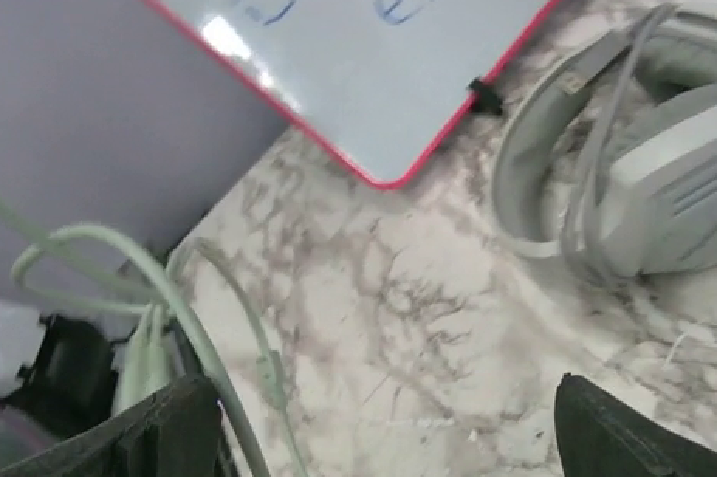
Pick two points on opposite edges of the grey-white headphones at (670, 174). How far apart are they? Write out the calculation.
Real size ≈ 15.2 cm
Edge pixels: (637, 22), (691, 269)
Size in the image = √((691 - 637)² + (269 - 22)²) = 253 px
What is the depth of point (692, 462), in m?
0.092
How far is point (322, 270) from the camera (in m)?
0.613
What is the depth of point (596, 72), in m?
0.399
